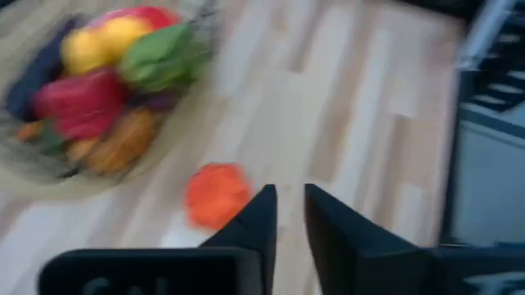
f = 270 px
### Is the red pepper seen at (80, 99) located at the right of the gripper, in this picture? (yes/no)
No

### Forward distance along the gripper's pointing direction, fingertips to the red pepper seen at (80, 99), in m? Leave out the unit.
0.179

